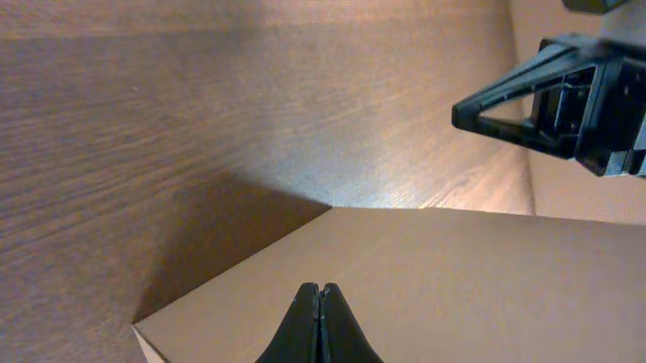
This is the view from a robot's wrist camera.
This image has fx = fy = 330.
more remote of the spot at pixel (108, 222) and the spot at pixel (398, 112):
The spot at pixel (398, 112).
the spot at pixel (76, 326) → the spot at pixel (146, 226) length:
2.5 inches.
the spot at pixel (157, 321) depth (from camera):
7.7 inches.
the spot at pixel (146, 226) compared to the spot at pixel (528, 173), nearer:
The spot at pixel (146, 226).
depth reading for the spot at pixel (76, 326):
7.0 inches.
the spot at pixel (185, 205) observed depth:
8.8 inches.
